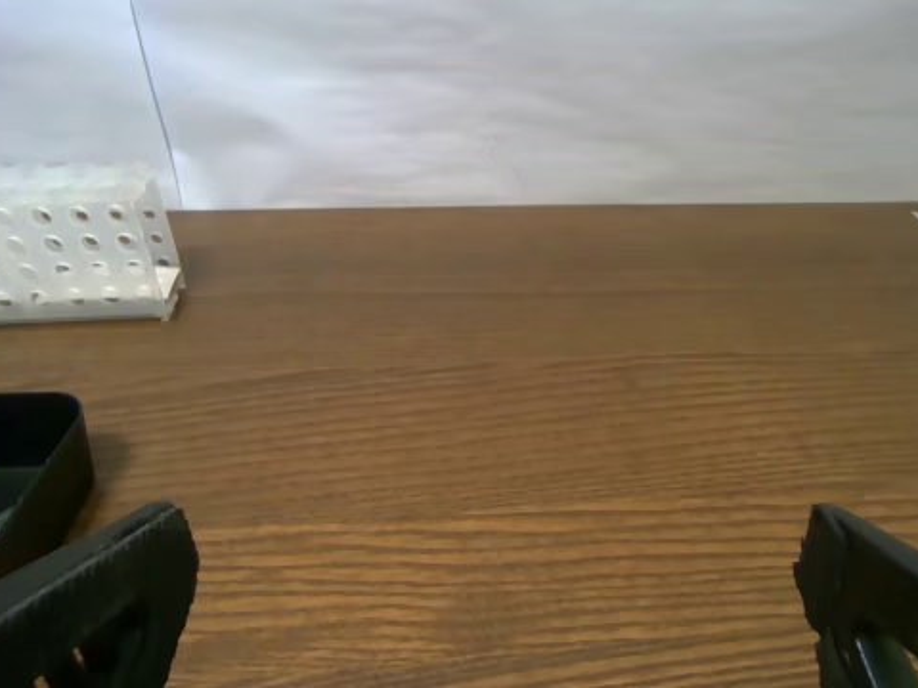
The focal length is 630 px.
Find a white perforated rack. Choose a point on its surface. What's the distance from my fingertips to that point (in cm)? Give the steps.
Where the fingertips would meet: at (500, 535), depth ≈ 9.8 cm
White perforated rack: at (23, 241), depth ≈ 39.1 cm
Ahead = object depth − fingertip depth = 39.1 − 9.8 = 29.3 cm
Right of the fingertips ≈ -30.0 cm
Down from the fingertips ≈ -9.8 cm
Distance = √(ahead² + right² + down²) = √(29.3² + (-30.0)² + (-9.8)²) = 43.1 cm
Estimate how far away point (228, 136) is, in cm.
55.3
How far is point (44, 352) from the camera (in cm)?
40.0
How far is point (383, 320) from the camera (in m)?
0.444
